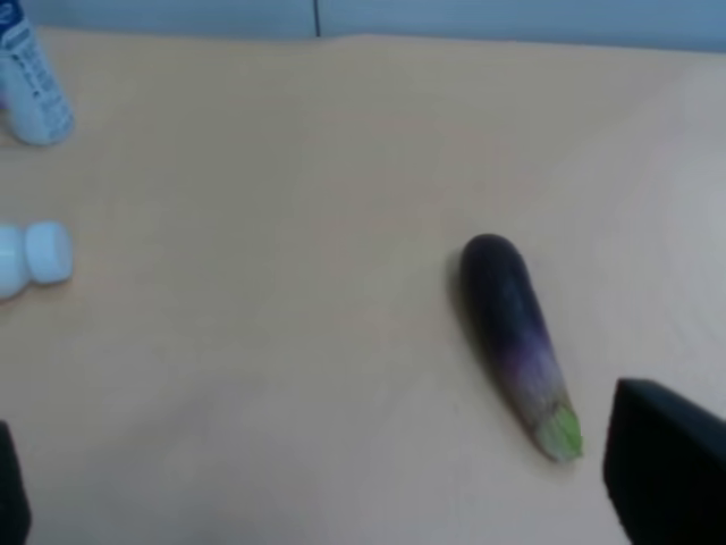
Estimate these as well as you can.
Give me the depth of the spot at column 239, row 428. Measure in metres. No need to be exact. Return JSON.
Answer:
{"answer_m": 0.42}
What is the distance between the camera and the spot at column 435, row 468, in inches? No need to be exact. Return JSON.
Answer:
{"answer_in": 16}
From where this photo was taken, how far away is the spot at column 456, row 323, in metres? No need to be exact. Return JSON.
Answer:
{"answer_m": 0.47}
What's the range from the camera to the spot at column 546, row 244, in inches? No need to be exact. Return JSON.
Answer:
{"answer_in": 20}
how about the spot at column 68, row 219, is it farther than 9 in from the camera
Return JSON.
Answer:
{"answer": true}
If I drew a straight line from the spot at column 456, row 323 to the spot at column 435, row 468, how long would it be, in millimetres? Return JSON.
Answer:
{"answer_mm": 104}
